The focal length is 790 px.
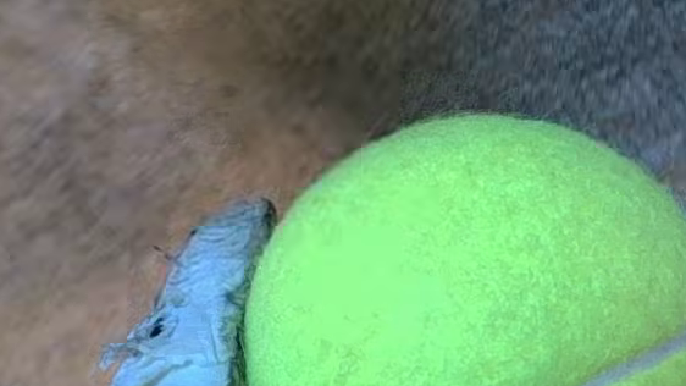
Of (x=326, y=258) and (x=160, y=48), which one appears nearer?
(x=326, y=258)

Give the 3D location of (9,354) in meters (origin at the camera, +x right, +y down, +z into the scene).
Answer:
(-0.090, 0.044, 0.215)

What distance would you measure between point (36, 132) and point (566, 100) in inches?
4.13

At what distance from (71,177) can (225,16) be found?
0.178ft

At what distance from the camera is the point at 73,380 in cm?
21.8

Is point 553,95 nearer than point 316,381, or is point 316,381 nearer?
point 316,381

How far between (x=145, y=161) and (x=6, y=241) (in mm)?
46

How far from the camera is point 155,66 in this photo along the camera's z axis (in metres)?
0.15

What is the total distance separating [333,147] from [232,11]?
0.104ft

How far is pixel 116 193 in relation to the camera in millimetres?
173

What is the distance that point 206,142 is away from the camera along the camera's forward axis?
16.0 cm

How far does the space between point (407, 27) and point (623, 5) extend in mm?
36

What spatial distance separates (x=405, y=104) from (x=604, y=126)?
0.121 feet

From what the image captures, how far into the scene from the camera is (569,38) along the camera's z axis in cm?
13.5

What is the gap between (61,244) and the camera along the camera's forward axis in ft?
0.61

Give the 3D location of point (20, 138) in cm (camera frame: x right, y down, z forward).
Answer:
(-6.5, -1.0, 16.8)

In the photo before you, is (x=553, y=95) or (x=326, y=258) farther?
(x=553, y=95)

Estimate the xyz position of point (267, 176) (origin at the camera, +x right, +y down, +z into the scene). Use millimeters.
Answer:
(-15, -3, 163)

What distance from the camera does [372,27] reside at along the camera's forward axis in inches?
5.48

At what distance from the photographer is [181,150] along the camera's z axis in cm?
16.3

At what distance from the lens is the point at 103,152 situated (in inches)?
6.53
